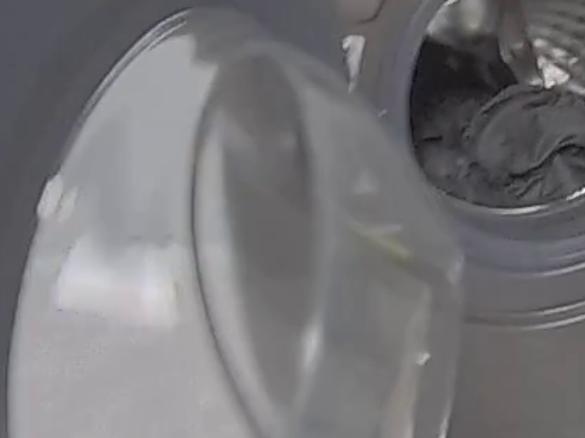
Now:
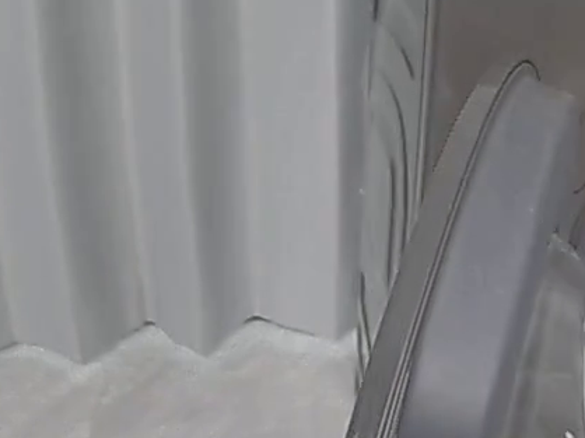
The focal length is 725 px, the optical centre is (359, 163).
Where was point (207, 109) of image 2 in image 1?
hidden
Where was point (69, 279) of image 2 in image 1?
out of view
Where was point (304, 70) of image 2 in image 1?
out of view
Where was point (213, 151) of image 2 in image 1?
hidden
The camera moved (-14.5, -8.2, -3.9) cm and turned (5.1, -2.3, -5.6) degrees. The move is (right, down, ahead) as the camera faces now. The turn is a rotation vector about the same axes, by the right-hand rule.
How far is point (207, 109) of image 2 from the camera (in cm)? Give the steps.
Same point in image 1: hidden, so can't triangulate
Depth by eye ≈ 109.7 cm
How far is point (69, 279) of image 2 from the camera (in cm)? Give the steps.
Same point in image 1: out of view, so can't triangulate
Depth by eye ≈ 113.5 cm
